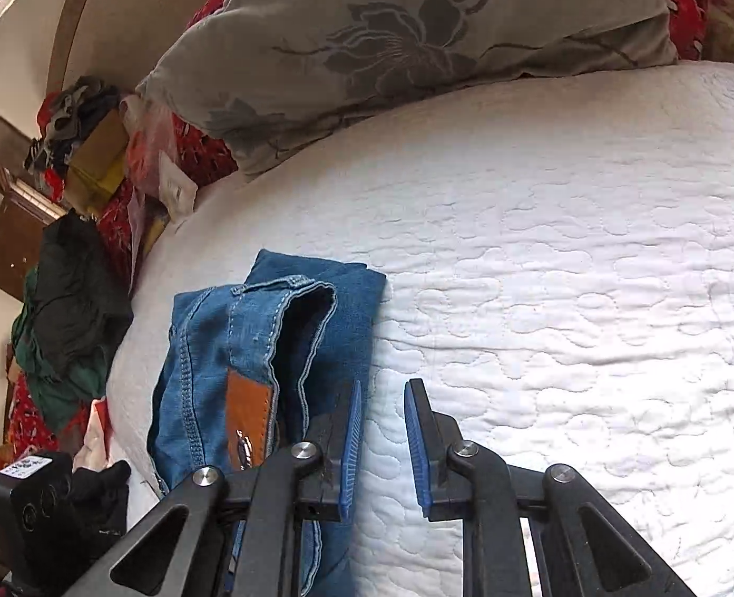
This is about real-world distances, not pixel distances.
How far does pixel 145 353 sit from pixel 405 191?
48.3 cm

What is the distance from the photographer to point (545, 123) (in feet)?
0.649

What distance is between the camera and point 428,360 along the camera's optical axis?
180 mm

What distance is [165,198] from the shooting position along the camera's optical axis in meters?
0.689

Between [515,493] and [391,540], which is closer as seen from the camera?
[515,493]

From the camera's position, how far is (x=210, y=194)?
0.606 metres

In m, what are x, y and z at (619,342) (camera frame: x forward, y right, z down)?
(0.122, 0.123, 0.021)

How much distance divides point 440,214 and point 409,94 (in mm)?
200

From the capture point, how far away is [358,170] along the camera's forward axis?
11.69 inches

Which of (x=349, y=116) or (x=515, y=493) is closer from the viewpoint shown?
(x=515, y=493)

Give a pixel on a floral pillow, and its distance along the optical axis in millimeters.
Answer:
[421, 30], 217 millimeters

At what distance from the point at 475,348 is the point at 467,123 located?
19.8 cm

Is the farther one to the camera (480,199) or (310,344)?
(480,199)

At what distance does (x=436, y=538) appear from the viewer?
134 mm

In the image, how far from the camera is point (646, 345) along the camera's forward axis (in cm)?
11.2

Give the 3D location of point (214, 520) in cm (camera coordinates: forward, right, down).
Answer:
(5.4, -3.4, 4.9)

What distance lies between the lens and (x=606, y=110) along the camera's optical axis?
16.9 cm

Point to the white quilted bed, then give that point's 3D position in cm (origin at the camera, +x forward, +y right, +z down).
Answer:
(579,283), at (14.5, 11.2, -0.8)

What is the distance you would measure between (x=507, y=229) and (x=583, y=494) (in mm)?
161
